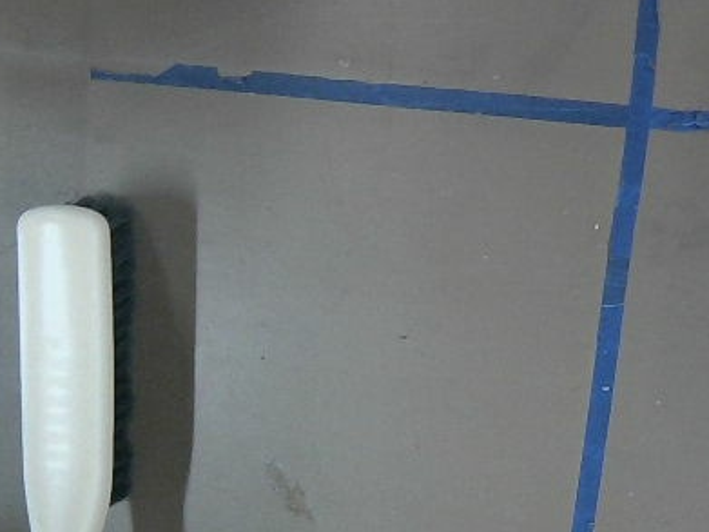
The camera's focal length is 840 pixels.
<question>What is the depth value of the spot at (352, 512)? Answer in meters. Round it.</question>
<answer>0.40</answer>
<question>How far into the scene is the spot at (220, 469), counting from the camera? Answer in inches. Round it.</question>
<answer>16</answer>
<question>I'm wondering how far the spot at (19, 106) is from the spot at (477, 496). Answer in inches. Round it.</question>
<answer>11</answer>
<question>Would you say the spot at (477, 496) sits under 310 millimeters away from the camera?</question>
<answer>no</answer>
